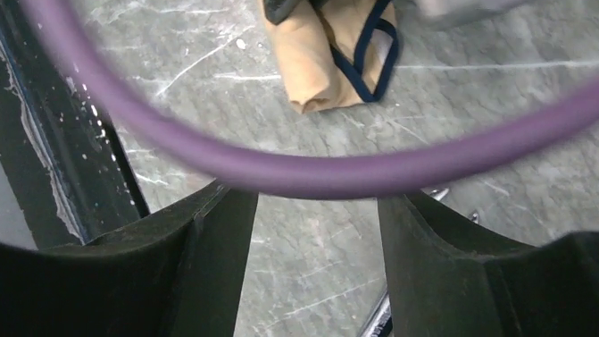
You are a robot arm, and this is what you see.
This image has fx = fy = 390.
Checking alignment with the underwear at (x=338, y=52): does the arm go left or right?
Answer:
right
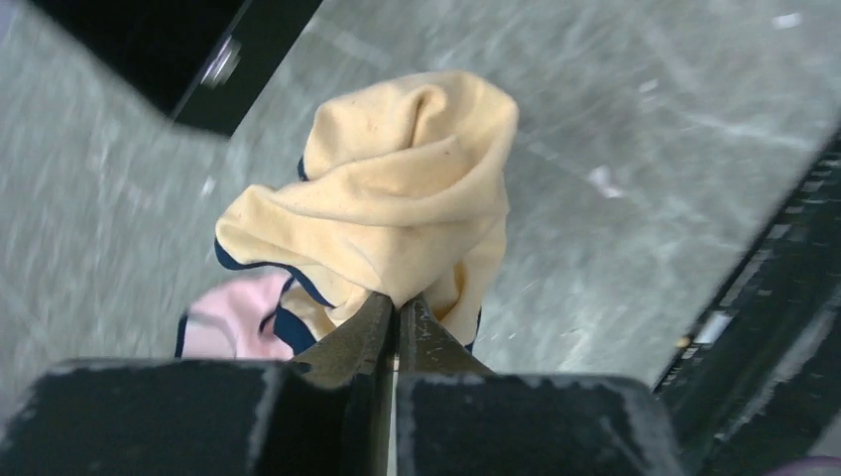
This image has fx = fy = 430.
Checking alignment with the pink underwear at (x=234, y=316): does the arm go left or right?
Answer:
left
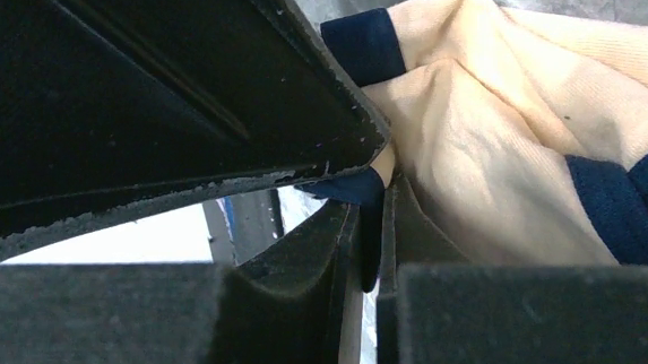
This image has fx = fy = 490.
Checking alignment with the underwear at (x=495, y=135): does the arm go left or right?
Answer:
right
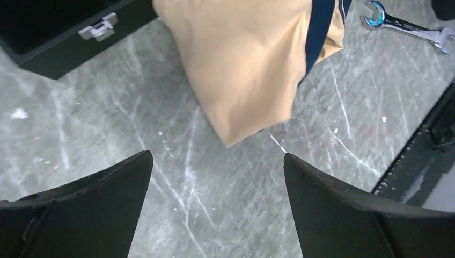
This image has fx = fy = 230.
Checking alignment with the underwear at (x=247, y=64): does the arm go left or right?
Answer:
right
